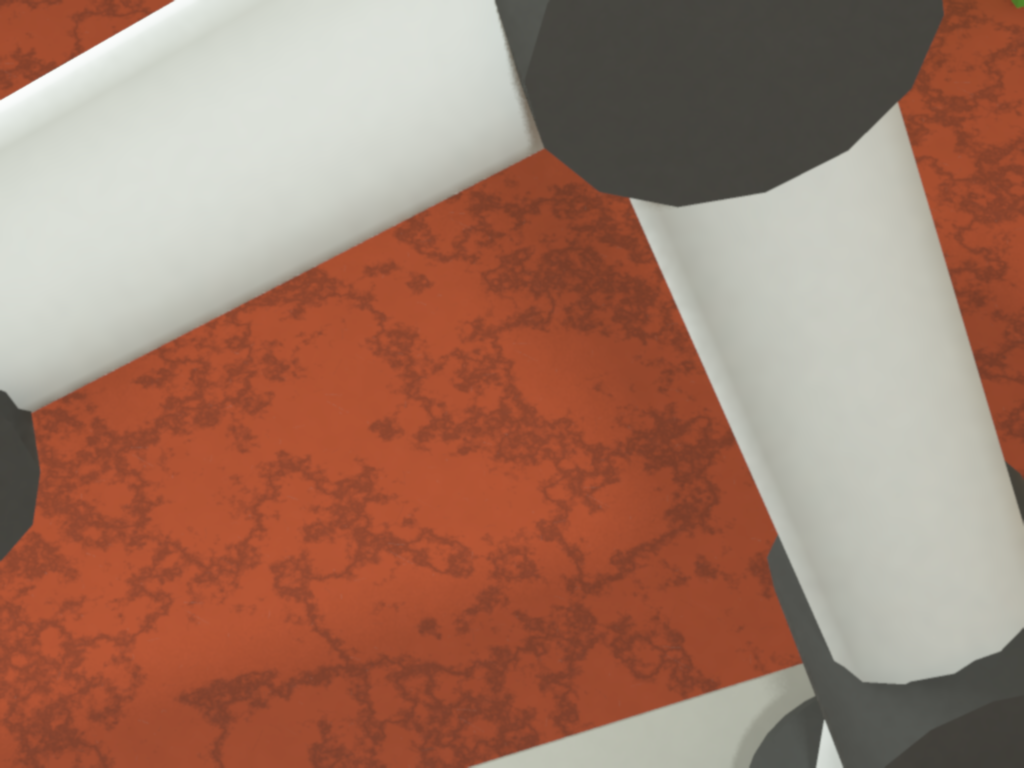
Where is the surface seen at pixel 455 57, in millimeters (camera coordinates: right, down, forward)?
(-12, -72, 554)

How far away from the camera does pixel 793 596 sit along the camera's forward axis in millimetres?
839

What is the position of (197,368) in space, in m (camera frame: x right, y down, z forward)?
(-0.243, -0.012, 1.936)

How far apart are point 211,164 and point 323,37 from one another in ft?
0.133

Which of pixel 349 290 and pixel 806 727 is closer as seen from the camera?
pixel 806 727

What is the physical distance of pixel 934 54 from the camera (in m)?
2.174

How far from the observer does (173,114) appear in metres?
0.575

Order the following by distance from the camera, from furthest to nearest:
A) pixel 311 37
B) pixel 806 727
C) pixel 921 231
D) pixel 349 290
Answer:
pixel 349 290, pixel 806 727, pixel 921 231, pixel 311 37

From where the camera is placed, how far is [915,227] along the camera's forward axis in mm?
639

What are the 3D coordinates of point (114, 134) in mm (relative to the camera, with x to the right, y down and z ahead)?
(-92, -58, 582)

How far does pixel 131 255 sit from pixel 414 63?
0.085 m

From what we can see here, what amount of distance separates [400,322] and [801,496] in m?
1.275

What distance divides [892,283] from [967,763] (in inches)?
8.50

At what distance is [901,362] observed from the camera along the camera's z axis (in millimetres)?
658

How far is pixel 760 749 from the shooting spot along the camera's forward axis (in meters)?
0.932

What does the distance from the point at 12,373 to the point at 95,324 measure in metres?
0.027

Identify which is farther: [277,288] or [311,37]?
[277,288]

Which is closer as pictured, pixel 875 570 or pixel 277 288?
pixel 875 570

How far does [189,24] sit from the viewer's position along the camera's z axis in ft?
1.909

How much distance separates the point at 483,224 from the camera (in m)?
2.038

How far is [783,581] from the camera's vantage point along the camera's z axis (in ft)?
2.778

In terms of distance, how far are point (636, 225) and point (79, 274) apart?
4.803 ft

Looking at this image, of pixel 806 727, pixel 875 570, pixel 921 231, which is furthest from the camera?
pixel 806 727
